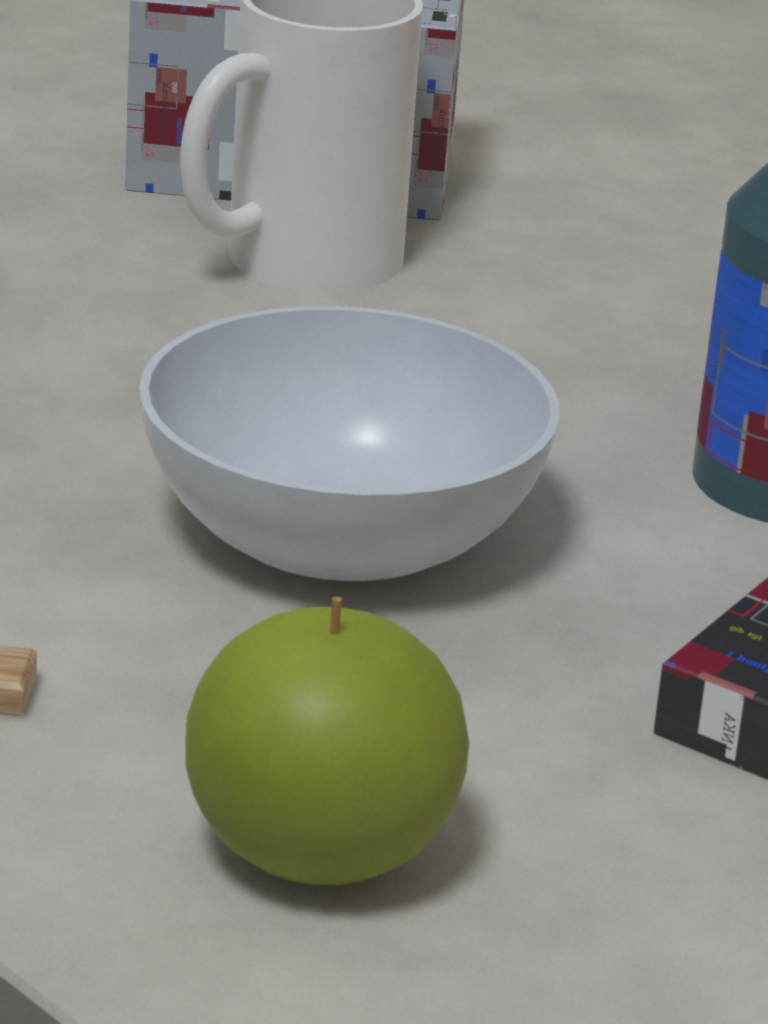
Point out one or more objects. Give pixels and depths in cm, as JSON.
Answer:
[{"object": "bowl", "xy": [347, 433], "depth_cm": 100.5}]

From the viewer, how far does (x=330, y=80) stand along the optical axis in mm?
1097

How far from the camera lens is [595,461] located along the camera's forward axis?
3.376ft

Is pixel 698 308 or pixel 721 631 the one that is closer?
pixel 721 631

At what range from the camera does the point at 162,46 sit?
1182 millimetres

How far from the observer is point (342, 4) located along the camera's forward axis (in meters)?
1.151

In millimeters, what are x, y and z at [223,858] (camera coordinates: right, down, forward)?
(-44, 95, 807)

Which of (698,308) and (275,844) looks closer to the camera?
(275,844)

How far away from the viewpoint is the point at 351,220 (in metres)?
1.126

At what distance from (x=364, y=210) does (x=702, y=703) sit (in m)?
0.331

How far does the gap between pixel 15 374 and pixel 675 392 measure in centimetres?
24.0

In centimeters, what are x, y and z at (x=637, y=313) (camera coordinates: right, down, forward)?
(9.8, -7.7, 114.1)

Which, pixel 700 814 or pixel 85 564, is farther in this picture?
pixel 85 564

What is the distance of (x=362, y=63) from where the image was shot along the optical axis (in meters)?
1.096

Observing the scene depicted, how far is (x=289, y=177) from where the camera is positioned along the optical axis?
1.118 meters

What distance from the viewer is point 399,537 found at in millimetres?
901

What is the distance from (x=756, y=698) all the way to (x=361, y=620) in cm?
13.1

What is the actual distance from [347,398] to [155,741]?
0.192 metres
